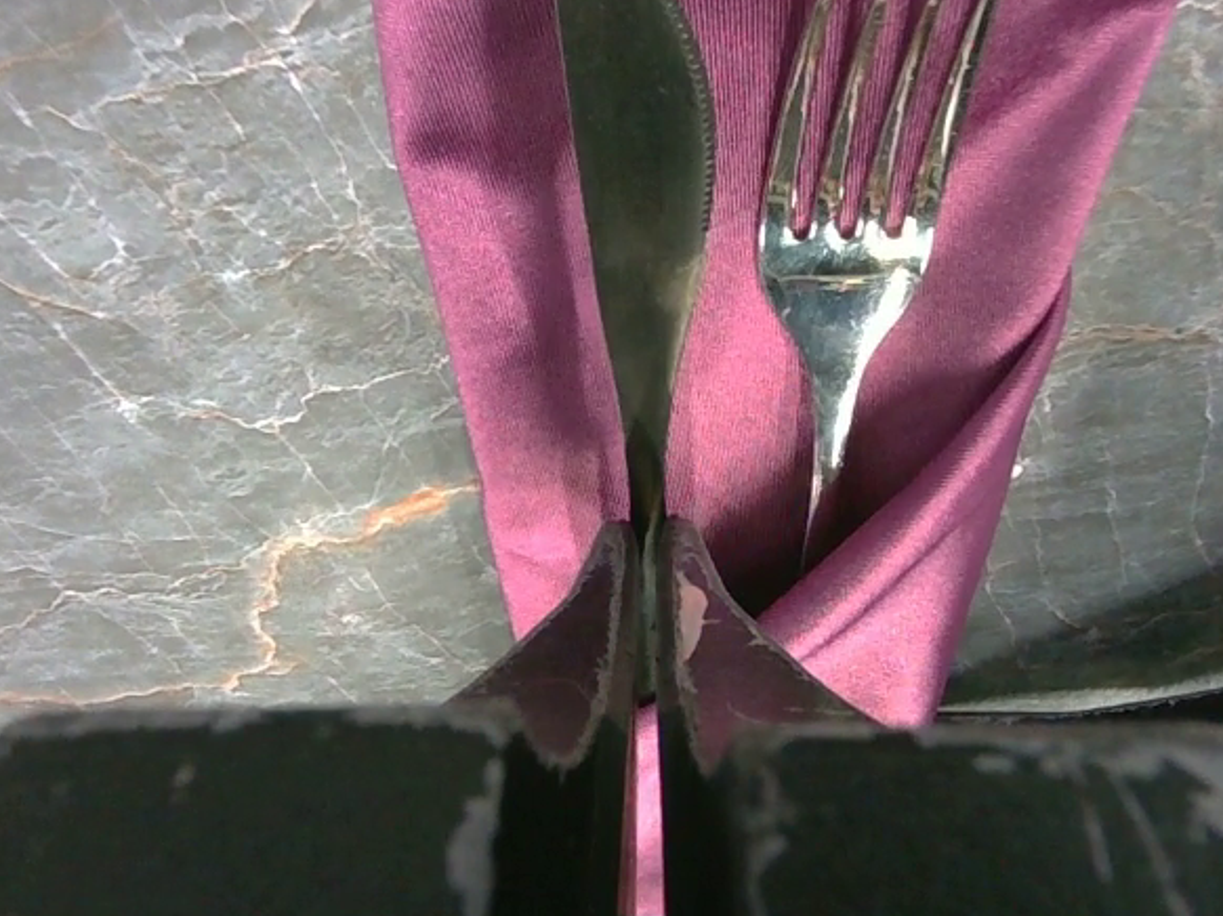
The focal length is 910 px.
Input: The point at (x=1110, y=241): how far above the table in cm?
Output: 0.0 centimetres
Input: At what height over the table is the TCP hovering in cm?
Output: 2.8 centimetres
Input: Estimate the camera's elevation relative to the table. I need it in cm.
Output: 13.3 centimetres
